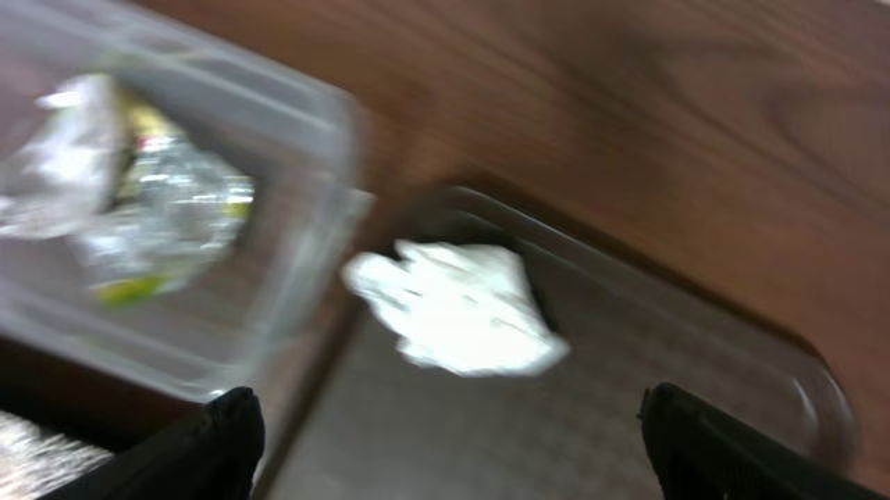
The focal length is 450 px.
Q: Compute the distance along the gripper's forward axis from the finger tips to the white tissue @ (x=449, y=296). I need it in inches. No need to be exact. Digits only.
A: 5
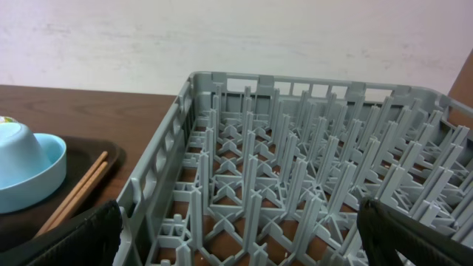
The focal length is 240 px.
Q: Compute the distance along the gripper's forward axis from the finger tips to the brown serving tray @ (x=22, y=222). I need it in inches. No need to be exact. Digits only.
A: 5
